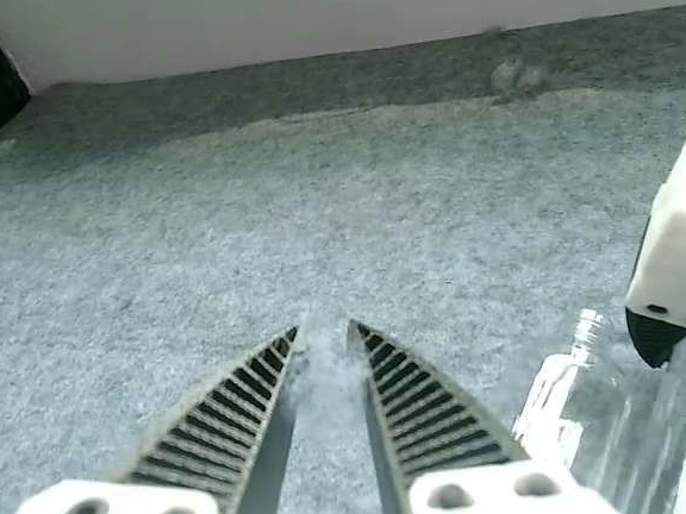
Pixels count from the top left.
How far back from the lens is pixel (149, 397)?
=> ~25.1cm
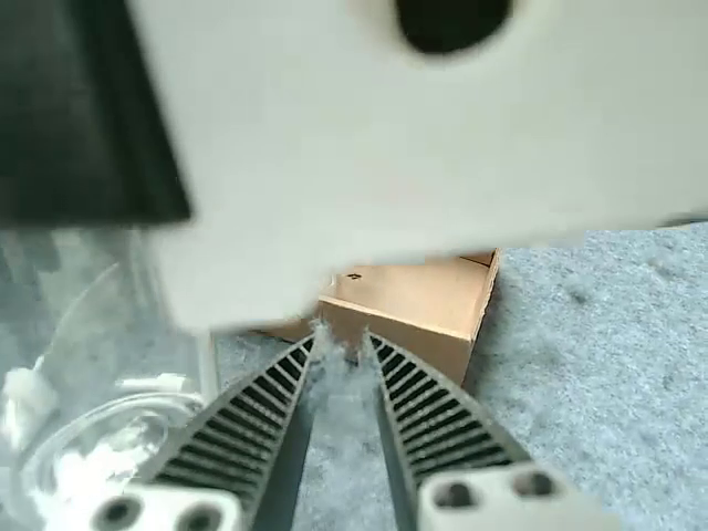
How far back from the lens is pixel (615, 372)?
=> ~30.9cm
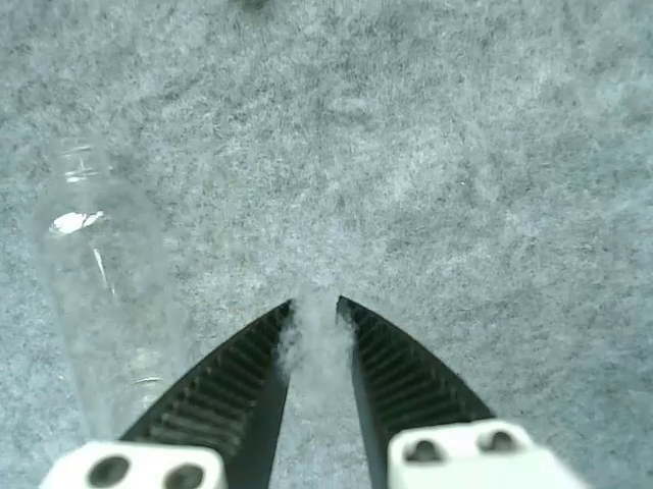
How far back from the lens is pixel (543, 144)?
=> ~17.1cm
